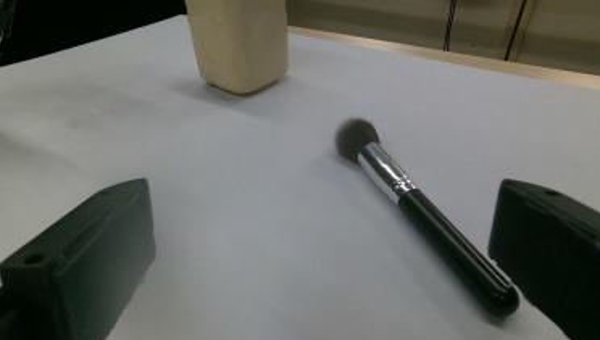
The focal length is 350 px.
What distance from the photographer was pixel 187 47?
50.4 cm

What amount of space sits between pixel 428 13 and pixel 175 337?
4.951 ft

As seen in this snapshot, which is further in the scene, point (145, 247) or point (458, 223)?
point (458, 223)

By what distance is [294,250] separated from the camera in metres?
0.201

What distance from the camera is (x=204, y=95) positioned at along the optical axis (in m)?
0.369

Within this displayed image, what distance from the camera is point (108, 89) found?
39.5cm

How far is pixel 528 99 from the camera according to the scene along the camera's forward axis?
1.101 feet

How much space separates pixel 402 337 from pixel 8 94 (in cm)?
48.2

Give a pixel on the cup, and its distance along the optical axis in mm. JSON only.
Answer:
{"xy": [236, 29], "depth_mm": 318}

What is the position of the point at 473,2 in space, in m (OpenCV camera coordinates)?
(0.631, -0.612, 1.283)

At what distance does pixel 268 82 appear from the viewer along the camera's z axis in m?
0.373

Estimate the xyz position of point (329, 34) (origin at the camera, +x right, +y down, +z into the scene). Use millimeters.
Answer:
(51, -232, 599)

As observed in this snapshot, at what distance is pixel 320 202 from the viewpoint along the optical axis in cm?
23.2

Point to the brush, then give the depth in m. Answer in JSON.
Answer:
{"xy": [425, 216], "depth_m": 0.200}

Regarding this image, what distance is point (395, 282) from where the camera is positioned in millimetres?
182

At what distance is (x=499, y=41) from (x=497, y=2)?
0.447ft

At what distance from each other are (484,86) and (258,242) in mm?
294

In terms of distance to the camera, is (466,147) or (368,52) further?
(368,52)

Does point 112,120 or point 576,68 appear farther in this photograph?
point 576,68
